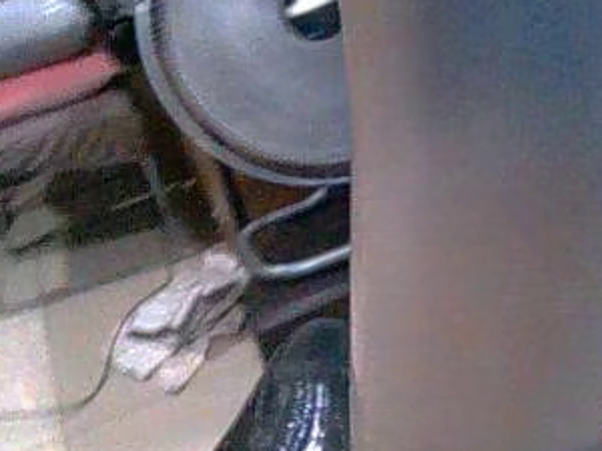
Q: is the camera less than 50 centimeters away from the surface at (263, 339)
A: No
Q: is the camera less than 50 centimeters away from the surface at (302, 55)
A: No
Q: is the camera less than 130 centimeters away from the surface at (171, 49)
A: Yes
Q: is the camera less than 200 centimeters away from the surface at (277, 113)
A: Yes
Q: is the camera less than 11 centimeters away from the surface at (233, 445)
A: Yes
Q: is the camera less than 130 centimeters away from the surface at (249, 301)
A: Yes
